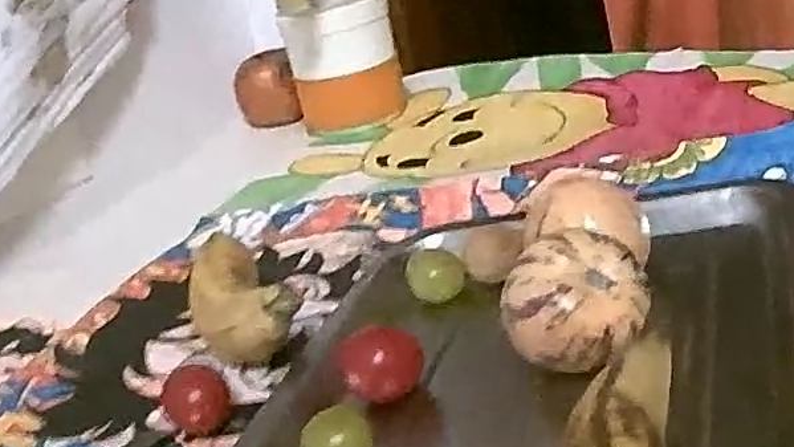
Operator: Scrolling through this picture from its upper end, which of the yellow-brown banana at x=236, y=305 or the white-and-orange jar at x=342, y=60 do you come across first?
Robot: the white-and-orange jar
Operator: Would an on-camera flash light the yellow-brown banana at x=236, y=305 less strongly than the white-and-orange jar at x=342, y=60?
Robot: no
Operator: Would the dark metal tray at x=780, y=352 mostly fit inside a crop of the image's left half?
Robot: no
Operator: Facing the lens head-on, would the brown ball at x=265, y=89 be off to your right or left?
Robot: right
